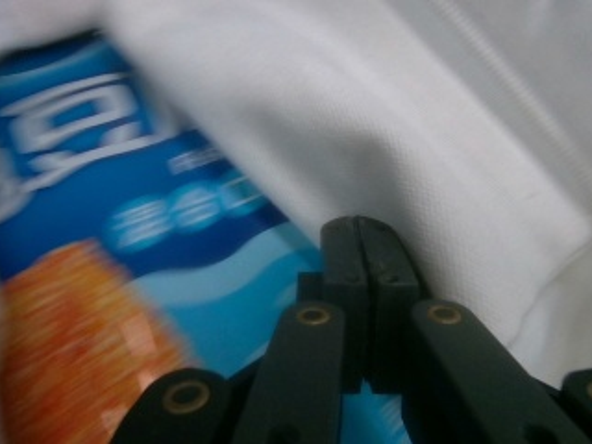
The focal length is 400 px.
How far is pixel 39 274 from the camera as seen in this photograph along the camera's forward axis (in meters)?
0.110

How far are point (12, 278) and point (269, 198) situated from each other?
0.073 metres

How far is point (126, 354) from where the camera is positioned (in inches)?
3.83

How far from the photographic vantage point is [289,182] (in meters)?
0.108

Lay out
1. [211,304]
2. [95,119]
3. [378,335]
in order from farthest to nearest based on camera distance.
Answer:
[95,119] > [211,304] > [378,335]

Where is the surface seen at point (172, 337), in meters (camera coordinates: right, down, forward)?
(-0.029, 0.028, 0.098)

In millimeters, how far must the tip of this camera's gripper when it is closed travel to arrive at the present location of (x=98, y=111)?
90

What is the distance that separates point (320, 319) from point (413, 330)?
0.053 ft

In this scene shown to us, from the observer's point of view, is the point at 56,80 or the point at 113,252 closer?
the point at 113,252

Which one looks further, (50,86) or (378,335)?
(50,86)

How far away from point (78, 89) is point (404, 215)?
0.370 ft

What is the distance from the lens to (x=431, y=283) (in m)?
0.088

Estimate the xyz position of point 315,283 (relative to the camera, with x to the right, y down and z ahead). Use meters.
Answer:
(0.004, 0.014, 0.089)

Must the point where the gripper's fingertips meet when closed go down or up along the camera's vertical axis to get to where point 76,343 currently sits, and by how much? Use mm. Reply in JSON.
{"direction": "down", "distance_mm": 21}

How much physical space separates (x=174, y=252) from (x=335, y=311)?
5.4 cm

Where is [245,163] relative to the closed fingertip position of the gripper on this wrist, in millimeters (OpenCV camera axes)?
(-29, -26, 10)

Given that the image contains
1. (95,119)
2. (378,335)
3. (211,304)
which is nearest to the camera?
(378,335)

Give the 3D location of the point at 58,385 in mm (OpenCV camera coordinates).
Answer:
(-57, 39, 98)

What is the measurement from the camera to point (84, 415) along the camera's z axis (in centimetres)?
9.5

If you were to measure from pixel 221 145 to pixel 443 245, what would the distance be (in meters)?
0.072

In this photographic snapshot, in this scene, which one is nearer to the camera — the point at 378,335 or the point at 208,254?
the point at 378,335

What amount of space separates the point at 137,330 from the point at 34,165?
0.063 metres

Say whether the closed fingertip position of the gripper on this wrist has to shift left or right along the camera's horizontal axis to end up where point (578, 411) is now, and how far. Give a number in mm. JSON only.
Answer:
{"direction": "right", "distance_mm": 24}

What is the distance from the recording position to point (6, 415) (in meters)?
0.099

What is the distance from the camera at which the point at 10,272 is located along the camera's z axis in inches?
4.43

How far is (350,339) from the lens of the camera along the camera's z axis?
7.8 centimetres

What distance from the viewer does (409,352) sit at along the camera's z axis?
70mm
